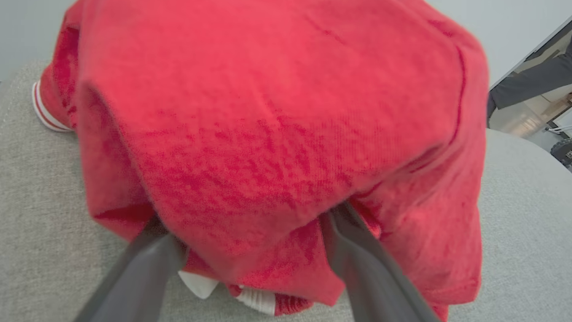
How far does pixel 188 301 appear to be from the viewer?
0.141 metres

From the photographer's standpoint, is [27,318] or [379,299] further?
[27,318]

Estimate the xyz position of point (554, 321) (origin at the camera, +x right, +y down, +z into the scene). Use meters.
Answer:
(0.221, 0.132, 0.266)

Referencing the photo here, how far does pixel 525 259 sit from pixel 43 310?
38.7cm

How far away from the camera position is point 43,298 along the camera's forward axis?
11.9 centimetres

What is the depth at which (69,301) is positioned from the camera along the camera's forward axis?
0.121 m

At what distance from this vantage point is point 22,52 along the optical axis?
0.433 metres

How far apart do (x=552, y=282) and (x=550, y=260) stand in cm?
3.7

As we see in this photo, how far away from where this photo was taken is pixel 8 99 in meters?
0.191

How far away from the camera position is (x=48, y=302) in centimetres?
11.9

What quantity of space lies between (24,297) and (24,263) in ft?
0.055

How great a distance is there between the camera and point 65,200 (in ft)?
0.486

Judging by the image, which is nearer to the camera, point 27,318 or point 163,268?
point 163,268

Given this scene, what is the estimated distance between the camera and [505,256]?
0.294 meters

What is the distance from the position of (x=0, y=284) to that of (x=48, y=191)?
50 mm

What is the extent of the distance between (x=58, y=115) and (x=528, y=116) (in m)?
3.769

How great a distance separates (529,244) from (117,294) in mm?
401

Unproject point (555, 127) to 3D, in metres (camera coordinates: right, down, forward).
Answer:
(2.558, -0.320, 3.125)

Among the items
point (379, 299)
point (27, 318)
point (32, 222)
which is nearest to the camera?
point (379, 299)

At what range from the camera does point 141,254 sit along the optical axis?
0.227ft

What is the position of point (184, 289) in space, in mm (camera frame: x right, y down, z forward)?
(-50, 64, 143)

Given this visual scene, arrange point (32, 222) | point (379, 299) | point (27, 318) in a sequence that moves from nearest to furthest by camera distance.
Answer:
1. point (379, 299)
2. point (27, 318)
3. point (32, 222)
